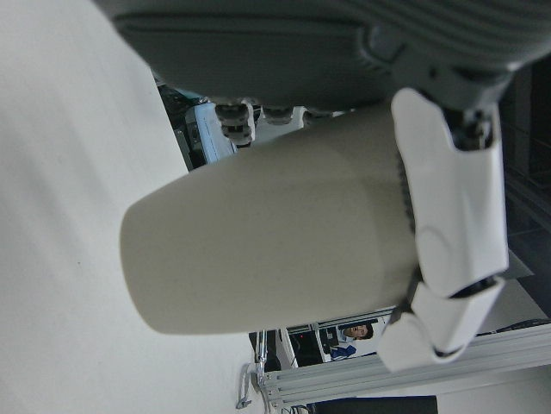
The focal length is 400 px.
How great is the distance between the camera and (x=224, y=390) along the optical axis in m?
0.51

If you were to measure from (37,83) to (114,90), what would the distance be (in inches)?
4.70

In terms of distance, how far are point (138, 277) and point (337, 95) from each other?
0.08 metres

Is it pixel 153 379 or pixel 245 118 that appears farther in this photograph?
pixel 153 379

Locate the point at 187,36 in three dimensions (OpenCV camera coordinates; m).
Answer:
(-0.017, -0.032, 0.075)

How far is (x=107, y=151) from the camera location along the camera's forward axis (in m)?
0.36

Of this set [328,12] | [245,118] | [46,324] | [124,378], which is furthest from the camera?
[124,378]

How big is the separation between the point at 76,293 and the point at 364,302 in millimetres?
236

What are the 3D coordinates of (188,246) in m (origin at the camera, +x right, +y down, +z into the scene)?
(-0.026, 0.012, 0.115)

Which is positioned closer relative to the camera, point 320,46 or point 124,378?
point 320,46

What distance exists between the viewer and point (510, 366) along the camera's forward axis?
663 mm

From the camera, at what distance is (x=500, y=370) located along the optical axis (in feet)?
2.18

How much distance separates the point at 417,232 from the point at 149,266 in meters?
0.08

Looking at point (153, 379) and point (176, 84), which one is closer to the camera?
point (176, 84)

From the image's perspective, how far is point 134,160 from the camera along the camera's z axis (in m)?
0.41

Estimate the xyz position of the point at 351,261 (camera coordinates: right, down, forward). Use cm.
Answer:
(1.9, 1.5, 10.2)

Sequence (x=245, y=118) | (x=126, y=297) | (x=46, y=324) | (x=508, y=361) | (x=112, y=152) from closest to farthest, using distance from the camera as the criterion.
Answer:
(x=245, y=118) → (x=46, y=324) → (x=126, y=297) → (x=112, y=152) → (x=508, y=361)

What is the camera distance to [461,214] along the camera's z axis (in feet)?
0.25

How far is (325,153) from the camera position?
0.359 ft

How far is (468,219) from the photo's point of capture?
0.250ft

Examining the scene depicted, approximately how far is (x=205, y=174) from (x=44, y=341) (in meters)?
0.18

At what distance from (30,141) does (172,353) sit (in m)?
0.24

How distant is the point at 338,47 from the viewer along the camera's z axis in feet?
0.25
